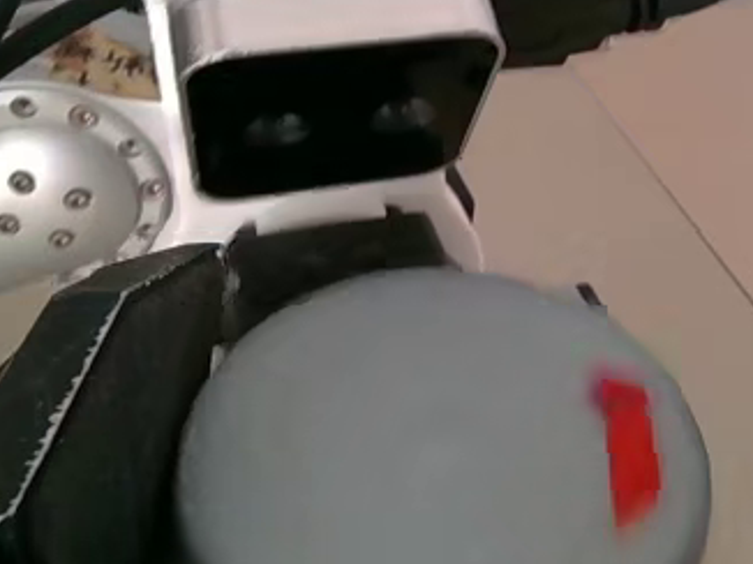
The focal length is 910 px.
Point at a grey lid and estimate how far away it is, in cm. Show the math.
Position in the image: (396, 493)
Endpoints: (194, 413), (701, 548)
Size in the image = √((701 - 194)² + (548 - 413)²) = 525 px
Physical size ≈ 4.7 cm
Distance from the camera = focal length · physical size / size in the image = 910 · 4.7 / 525 = 8.1 cm
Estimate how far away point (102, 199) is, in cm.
20.8
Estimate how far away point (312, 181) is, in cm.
14.3
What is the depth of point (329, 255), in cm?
14.7
